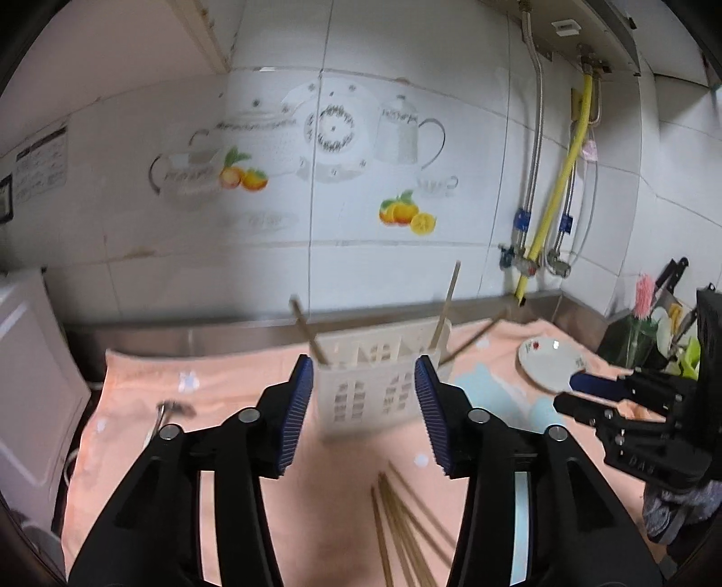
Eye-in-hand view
What's the range from the camera to pixel (539, 360)? Give it in inches. Format: JSON
=> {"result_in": 19.9}
What's the range from the camera to the peach towel at (226, 375)? Give it in inches. Format: JSON
=> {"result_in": 15.0}
What's the range from the camera to pixel (265, 329)? Give it in inches. Format: JSON
=> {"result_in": 15.3}
What's the range from the camera to the white slotted plastic caddy at (370, 389)? Give it in inches. Format: JSON
=> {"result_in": 12.0}
What's the range from the camera to pixel (430, 417)? Give it in inches. Format: JSON
=> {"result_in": 3.6}
What's the range from the camera to pixel (405, 351)? Give it in inches. Format: JSON
=> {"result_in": 15.0}
what depth is the yellow hose at (560, 180) at
Give it in inches. Format: JSON
=> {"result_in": 15.7}
How far is pixel (185, 192) from where the picture was taken? Give it in inches. Format: JSON
=> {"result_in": 11.6}
